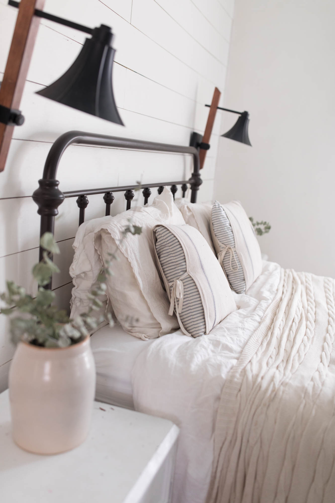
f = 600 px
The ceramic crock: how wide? Best guess: 22 centimeters.
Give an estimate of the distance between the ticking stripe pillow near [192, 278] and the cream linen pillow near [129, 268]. Around 23 centimeters.
